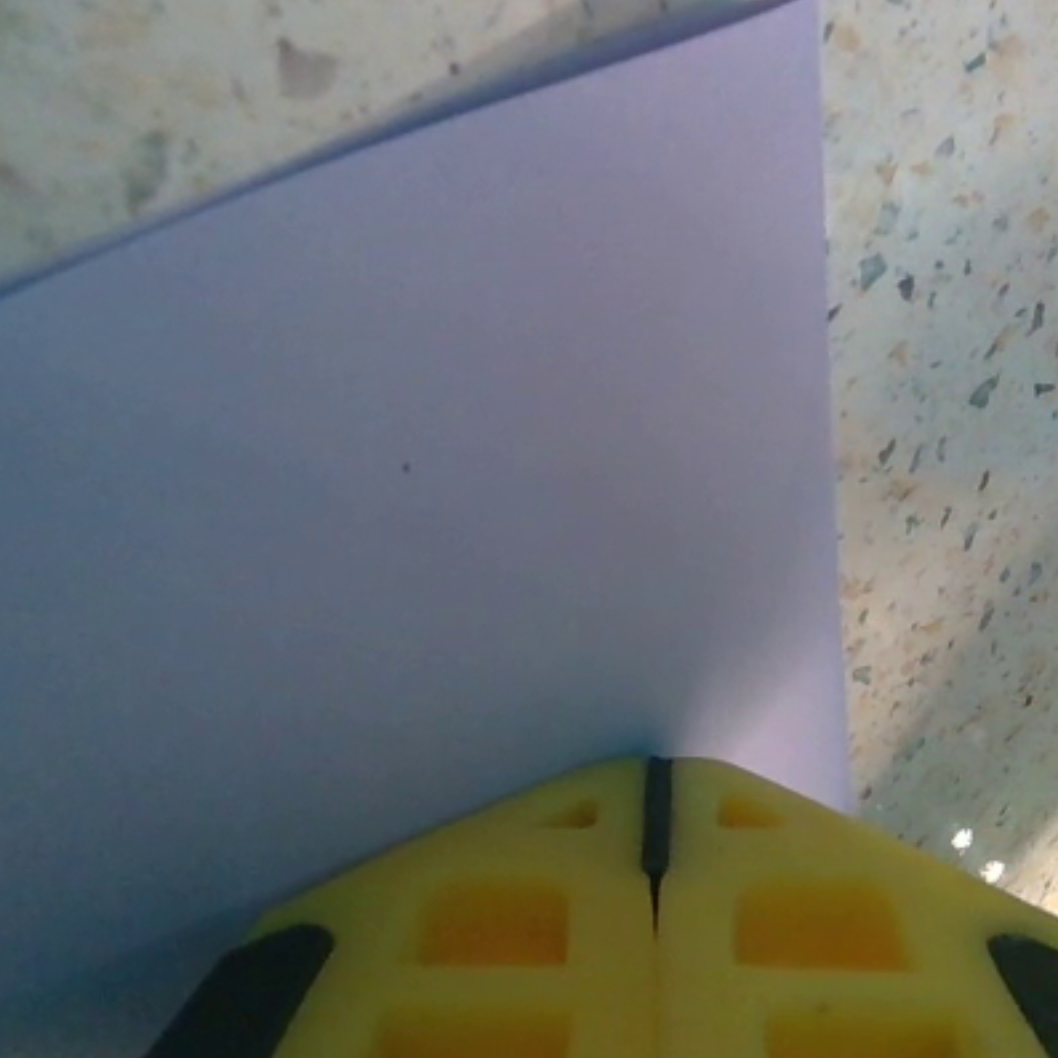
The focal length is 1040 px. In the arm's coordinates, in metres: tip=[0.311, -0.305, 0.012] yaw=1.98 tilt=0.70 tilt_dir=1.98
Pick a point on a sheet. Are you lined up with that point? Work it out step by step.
Sheet: pixel (377, 491)
Spot straight below the gripper: (643, 805)
Offset right in the image: about -0.021 m
Offset up in the image: about 0.041 m
Image right, in the arm's axes = (cos(yaw), sin(yaw)) = (cos(1.98), sin(1.98)) = (-0.398, 0.917)
Image up, in the arm's axes = (-sin(yaw), cos(yaw)) = (-0.917, -0.398)
Move = offset right * image right + offset up * image up = -0.021 * (-0.398, 0.917) + 0.041 * (-0.917, -0.398) = (-0.029, -0.036) m
Target = tip + move = (0.311, -0.305) + (-0.029, -0.036) = (0.282, -0.341) m
Distance to move = sqrt((-0.029)^2 + (-0.036)^2) = 0.046 m
Lined up (within 0.02 m)? 0.046 >= 0.02, so no
